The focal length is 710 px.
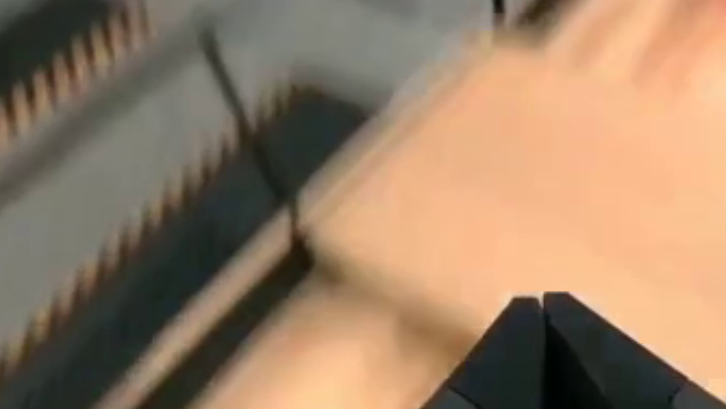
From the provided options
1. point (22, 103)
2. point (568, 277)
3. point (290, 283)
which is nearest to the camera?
point (568, 277)

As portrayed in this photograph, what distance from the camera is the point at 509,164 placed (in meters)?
0.38

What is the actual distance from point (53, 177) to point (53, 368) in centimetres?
143.0

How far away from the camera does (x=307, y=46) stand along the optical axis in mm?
1789

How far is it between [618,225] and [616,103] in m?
0.08

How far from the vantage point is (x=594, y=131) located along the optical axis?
1.229 ft

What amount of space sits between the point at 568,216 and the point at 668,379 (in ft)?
0.94

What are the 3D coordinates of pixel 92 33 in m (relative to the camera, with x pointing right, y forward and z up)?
(-0.704, 1.988, 0.453)

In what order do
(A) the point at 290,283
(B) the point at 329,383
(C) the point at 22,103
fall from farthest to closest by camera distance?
(C) the point at 22,103 → (A) the point at 290,283 → (B) the point at 329,383

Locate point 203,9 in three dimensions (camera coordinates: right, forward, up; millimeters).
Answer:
(-415, 1956, 518)

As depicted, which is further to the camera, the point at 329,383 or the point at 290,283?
the point at 290,283

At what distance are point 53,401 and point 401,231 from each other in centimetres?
19.0

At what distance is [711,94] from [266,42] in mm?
1561

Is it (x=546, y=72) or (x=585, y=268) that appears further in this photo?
(x=546, y=72)

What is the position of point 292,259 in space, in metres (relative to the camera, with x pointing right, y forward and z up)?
(-0.037, 0.403, -0.031)

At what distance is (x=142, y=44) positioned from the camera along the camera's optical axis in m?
1.92

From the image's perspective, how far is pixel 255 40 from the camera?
1843 millimetres

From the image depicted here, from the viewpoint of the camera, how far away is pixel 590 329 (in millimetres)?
88

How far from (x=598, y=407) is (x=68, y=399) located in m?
0.36

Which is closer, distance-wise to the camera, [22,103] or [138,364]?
[138,364]

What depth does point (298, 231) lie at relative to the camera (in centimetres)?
39.5

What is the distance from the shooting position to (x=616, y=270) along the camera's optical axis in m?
0.33

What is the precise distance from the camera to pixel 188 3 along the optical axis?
6.522 feet
